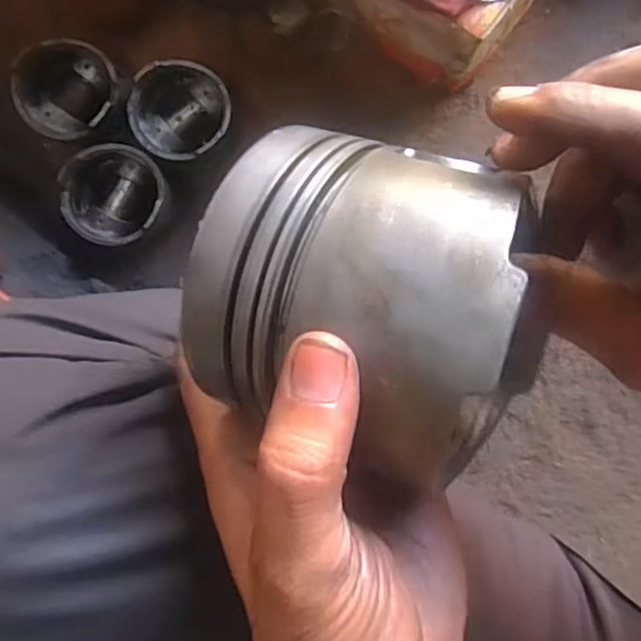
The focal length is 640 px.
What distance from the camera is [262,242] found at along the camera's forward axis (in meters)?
0.167

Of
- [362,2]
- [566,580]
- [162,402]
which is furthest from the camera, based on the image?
[362,2]

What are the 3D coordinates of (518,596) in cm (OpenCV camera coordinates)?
(9.4, 12.7, 31.1)

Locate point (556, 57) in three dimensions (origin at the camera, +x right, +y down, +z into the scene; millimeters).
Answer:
(272, -302, 678)

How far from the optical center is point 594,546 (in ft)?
2.326

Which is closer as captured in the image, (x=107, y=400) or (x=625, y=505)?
(x=107, y=400)

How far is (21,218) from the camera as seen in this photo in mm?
611

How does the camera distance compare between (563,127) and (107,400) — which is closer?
(563,127)

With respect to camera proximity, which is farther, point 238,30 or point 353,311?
point 238,30

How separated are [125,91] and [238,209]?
19.44 inches

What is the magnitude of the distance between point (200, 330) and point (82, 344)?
0.287ft

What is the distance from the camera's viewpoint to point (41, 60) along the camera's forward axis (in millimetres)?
601

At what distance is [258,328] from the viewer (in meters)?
0.168

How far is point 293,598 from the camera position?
0.521 ft

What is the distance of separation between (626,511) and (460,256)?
2.147ft

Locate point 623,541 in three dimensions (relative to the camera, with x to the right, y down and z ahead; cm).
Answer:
(33.1, 23.6, 70.2)

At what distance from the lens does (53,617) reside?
0.219 metres

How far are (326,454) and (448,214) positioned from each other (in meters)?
0.063

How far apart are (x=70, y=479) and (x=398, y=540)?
4.12 inches

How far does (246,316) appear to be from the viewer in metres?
0.169

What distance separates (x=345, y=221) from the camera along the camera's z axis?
159 millimetres

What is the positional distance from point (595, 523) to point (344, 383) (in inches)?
25.66

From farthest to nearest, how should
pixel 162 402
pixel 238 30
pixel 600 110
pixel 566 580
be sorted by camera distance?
1. pixel 238 30
2. pixel 566 580
3. pixel 162 402
4. pixel 600 110
